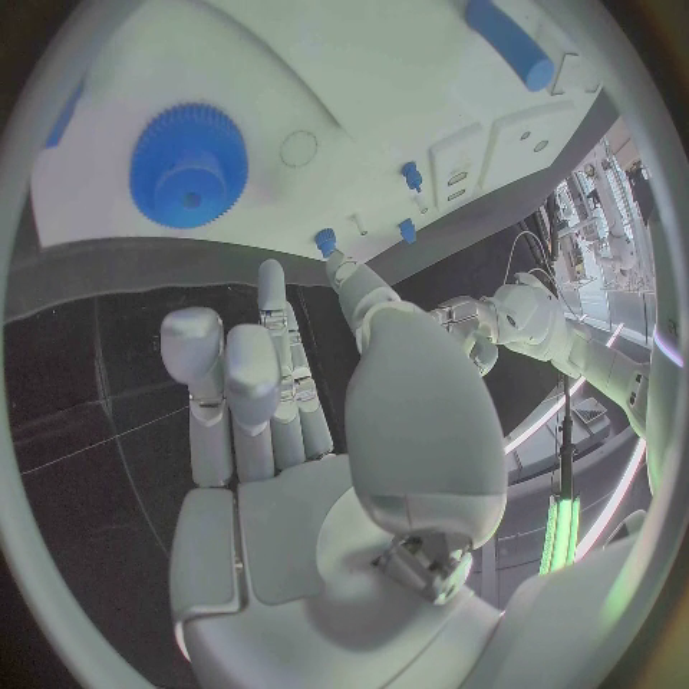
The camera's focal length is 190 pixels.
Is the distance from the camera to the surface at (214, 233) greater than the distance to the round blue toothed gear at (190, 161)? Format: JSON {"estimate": true}
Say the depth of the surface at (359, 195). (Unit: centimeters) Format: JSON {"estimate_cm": 16.2}
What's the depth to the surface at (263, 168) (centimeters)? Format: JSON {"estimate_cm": 9.6}
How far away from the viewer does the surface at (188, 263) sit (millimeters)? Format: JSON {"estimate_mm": 144}
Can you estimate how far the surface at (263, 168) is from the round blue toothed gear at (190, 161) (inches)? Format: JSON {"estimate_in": 2.0}
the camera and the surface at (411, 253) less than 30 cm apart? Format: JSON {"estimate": false}
